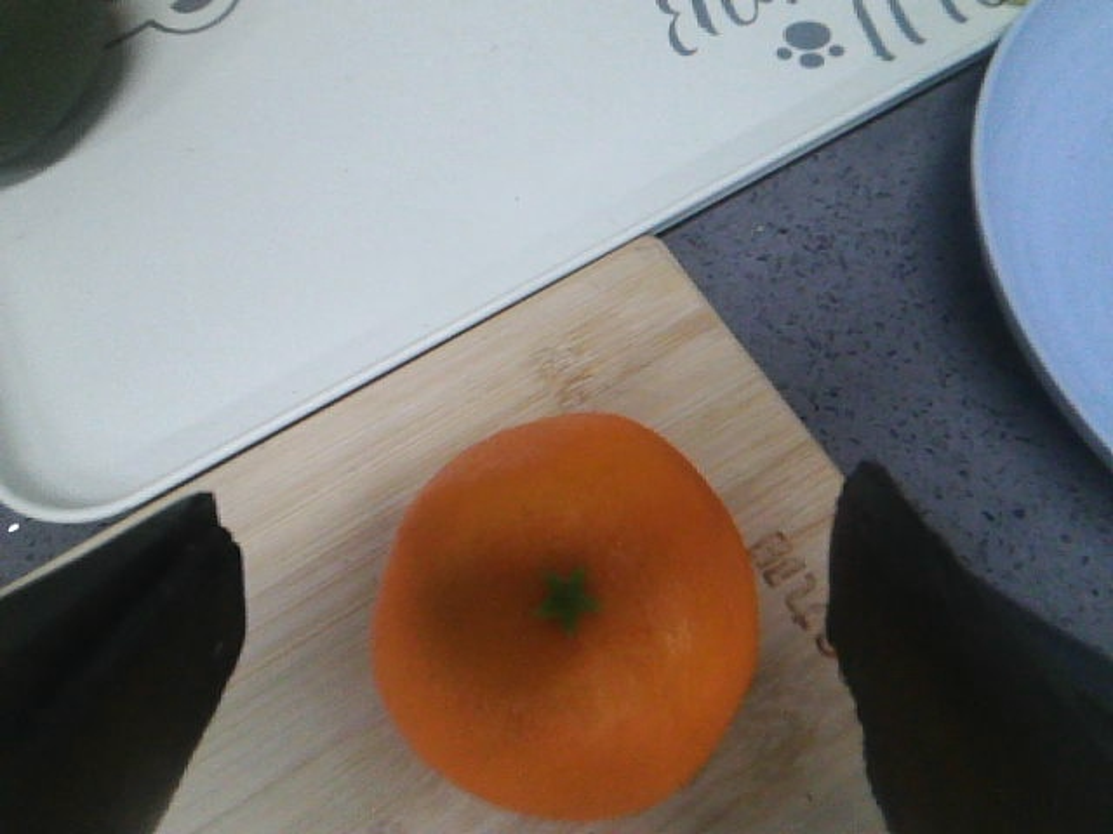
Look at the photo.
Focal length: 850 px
What's the minimum gripper opening that fits around the orange? I need it in centimetres.
Answer:
7.0 cm wide.
Looking at this photo, is the orange or the wooden cutting board farther from where the picture was taken?
Answer:
The wooden cutting board is farther.
Estimate the camera's range to the white tray @ [296, 191]. I need it in centimetres.
Answer:
Somewhere near 26.6 cm.
